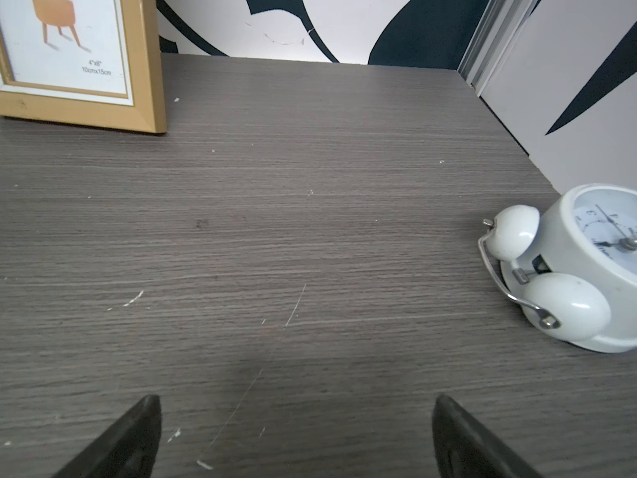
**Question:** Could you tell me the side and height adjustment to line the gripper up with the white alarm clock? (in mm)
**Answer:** Right by 151 mm / up by 19 mm.

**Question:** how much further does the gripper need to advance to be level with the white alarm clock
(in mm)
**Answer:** 58 mm.

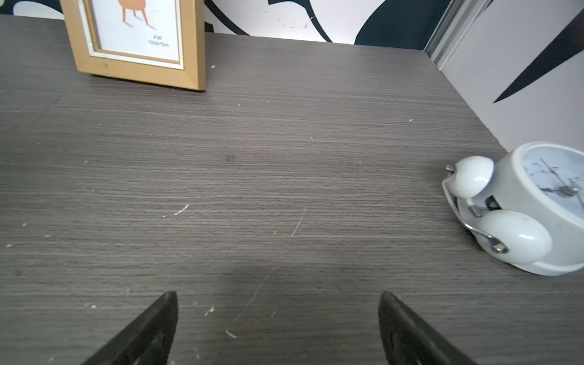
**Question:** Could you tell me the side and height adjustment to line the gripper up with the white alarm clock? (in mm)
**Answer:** Right by 159 mm / up by 15 mm.

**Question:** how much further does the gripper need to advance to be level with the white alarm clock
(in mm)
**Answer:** 56 mm.

